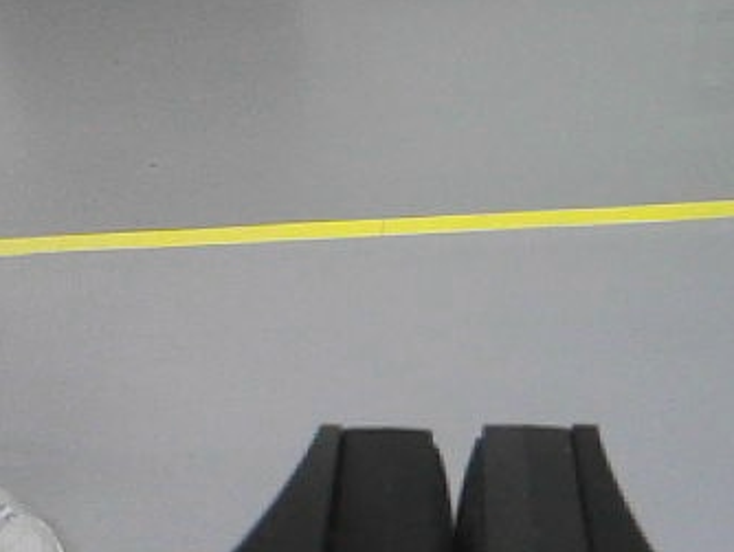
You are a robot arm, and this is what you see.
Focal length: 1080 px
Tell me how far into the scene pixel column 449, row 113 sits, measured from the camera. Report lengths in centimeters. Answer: 213.5cm
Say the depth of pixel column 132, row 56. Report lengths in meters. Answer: 2.521m
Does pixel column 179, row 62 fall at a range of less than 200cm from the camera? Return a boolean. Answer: false
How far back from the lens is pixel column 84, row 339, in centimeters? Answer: 163.9cm
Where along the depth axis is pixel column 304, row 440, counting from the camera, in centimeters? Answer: 137.3cm
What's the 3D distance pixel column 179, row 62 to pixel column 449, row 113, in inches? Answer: 27.3in
